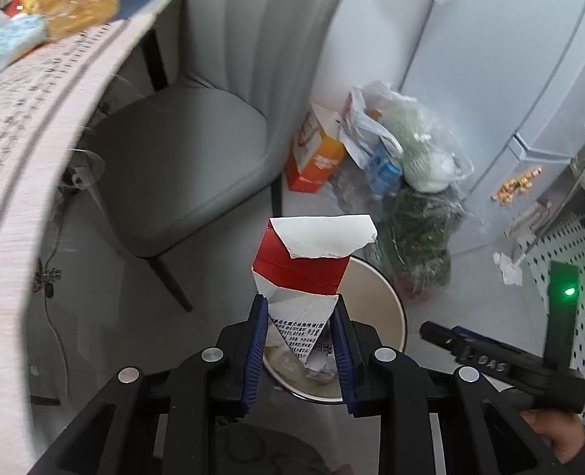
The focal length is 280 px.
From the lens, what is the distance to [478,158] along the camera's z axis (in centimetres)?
63.4

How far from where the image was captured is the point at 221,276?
861 millimetres

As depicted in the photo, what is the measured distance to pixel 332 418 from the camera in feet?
2.266

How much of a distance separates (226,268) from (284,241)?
2.536 feet

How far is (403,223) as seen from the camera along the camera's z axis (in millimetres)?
762

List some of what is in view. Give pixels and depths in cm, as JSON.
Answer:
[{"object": "torn red-and-white carton", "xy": [303, 259], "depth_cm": 13.5}]

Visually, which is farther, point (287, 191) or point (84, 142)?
point (287, 191)

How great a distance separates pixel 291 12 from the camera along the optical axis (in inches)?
14.62

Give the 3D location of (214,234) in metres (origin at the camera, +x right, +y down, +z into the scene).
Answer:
(-0.264, -0.011, 0.925)

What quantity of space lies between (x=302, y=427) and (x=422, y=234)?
64.8 centimetres

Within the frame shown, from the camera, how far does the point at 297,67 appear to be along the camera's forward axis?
1.226 ft

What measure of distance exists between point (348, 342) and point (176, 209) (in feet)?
1.395

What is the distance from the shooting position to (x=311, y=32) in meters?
0.324

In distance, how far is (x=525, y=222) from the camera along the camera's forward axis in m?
1.023

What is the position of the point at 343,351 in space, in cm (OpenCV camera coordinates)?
(1.7, 3.8, 8.8)

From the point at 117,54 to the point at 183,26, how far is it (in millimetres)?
527

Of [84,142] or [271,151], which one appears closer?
[84,142]

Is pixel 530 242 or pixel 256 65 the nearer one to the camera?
pixel 256 65
